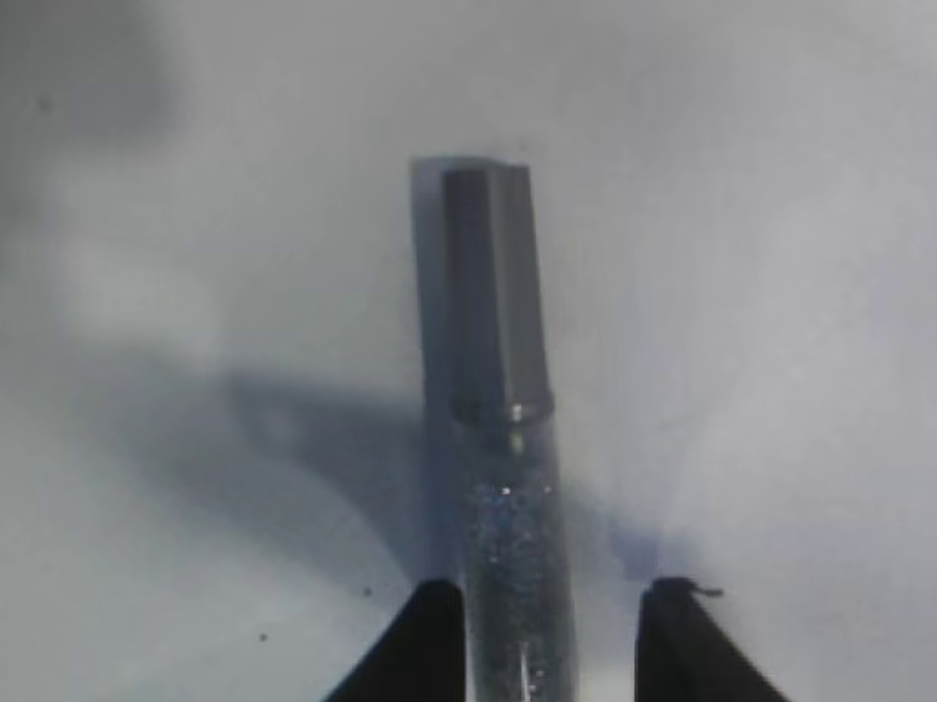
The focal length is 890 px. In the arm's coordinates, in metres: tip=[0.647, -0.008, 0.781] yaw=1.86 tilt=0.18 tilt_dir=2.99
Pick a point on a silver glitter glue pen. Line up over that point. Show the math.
Silver glitter glue pen: pixel (509, 549)
Where the gripper would land: (550, 628)
Offset right in the picture ≈ -0.005 m
Offset up in the picture ≈ 0.011 m
Picture right, in the arm's axes = (cos(yaw), sin(yaw)) = (cos(1.86), sin(1.86)) = (-0.285, 0.958)
Picture up, in the arm's axes = (-sin(yaw), cos(yaw)) = (-0.958, -0.285)
Move = offset right * picture right + offset up * picture up = -0.005 * (-0.285, 0.958) + 0.011 * (-0.958, -0.285) = (-0.009, -0.008) m
New position = tip + move = (0.647, -0.008) + (-0.009, -0.008) = (0.638, -0.016) m
Length of the move = sqrt((-0.009)^2 + (-0.008)^2) = 0.012 m
Lined up before moving (within 0.02 m)? 0.012 < 0.02, so yes
